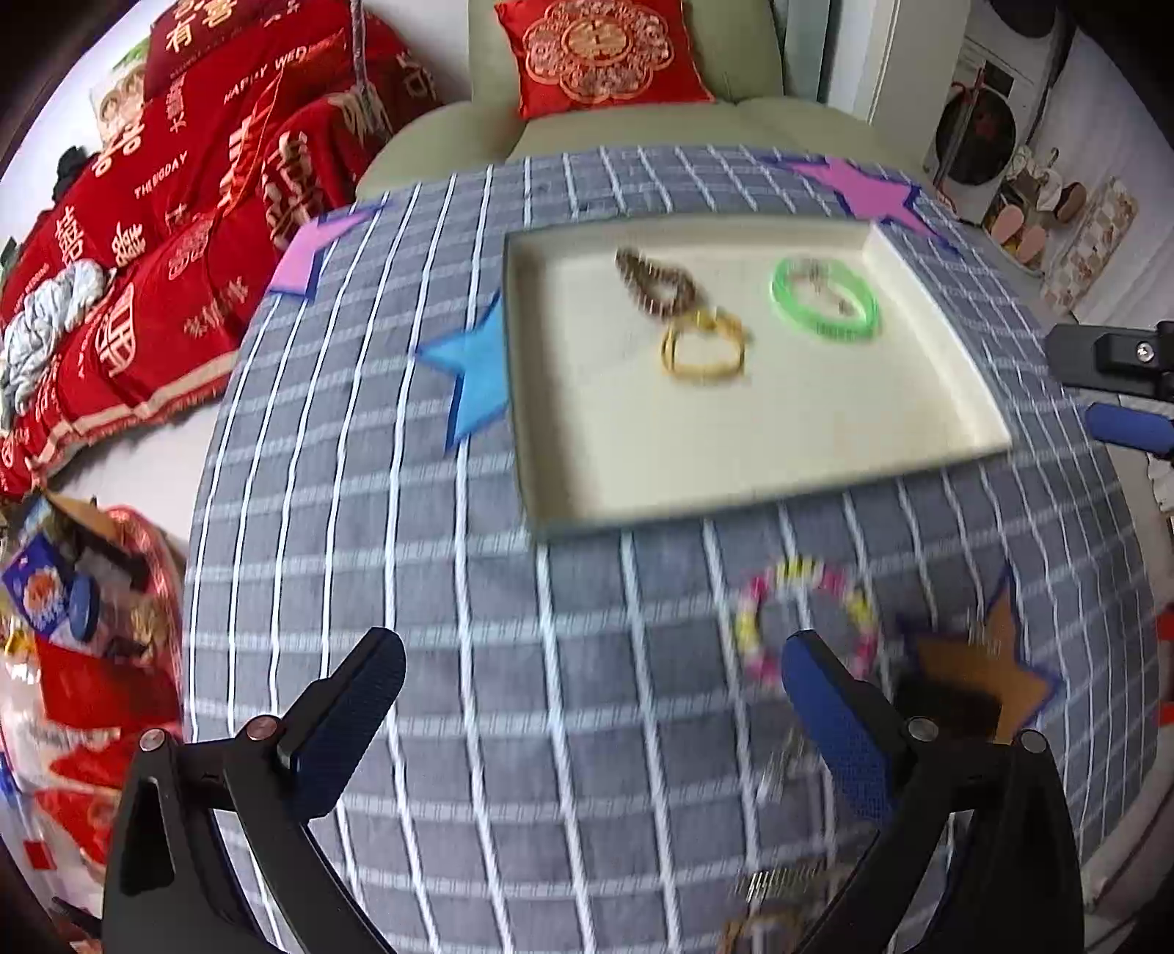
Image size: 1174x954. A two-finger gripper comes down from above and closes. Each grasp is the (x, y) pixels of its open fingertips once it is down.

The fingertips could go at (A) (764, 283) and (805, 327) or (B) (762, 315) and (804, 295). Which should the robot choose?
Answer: B

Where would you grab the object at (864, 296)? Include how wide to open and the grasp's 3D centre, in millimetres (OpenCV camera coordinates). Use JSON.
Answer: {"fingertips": [[768, 272], [882, 329]], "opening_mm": 90, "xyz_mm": [161, -140, 259]}

